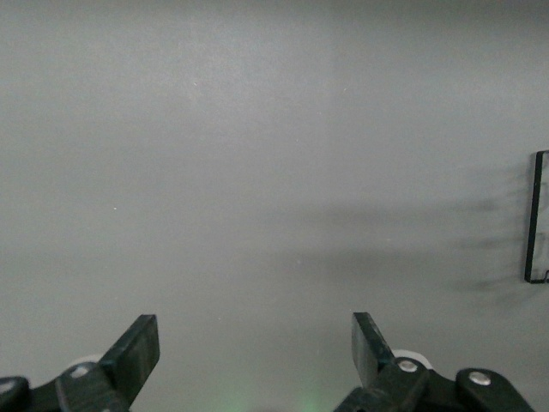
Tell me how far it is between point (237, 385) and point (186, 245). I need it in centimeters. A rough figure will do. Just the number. 30
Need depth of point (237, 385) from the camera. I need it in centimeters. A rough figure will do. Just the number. 64
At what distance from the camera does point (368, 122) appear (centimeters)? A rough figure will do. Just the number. 52
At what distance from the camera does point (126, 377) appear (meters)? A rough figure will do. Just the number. 0.12
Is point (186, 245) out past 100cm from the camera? No
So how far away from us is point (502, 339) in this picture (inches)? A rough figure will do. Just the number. 24
